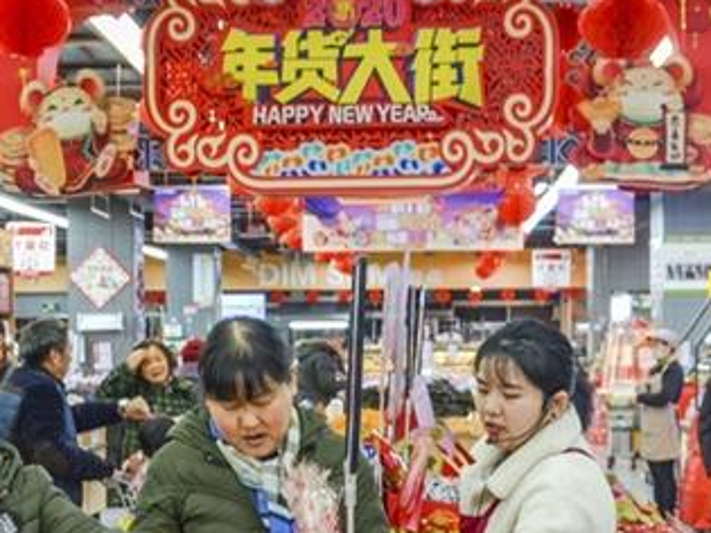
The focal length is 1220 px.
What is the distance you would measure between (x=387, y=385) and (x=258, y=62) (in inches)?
55.2

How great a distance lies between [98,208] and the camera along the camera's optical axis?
22.1 metres

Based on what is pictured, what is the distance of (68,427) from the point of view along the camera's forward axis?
6.19m

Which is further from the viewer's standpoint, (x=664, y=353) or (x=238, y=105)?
(x=664, y=353)

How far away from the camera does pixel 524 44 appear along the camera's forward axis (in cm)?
501

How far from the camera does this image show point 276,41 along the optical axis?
5046 mm

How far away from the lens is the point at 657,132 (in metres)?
7.48

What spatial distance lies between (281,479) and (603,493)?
77 centimetres

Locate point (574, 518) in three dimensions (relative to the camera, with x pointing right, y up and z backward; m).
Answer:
(0.50, -0.57, -2.76)

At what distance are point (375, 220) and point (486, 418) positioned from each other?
11.1 metres

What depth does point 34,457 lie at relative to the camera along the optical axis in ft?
19.5

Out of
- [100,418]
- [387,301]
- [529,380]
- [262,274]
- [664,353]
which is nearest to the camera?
[529,380]

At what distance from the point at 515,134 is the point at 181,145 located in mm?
1347

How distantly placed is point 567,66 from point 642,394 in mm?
3825

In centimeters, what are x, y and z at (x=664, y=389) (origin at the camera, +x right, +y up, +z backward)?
(267, -106, -1051)

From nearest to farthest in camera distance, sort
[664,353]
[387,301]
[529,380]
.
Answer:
[529,380], [387,301], [664,353]

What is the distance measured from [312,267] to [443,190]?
1132 inches

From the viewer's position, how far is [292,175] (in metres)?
4.96

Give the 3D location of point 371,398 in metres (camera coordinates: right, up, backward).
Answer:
(0.12, -1.03, -9.46)

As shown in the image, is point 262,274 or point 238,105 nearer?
point 238,105

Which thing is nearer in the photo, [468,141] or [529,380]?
[529,380]

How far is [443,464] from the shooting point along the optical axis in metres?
5.36

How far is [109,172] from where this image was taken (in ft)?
27.1
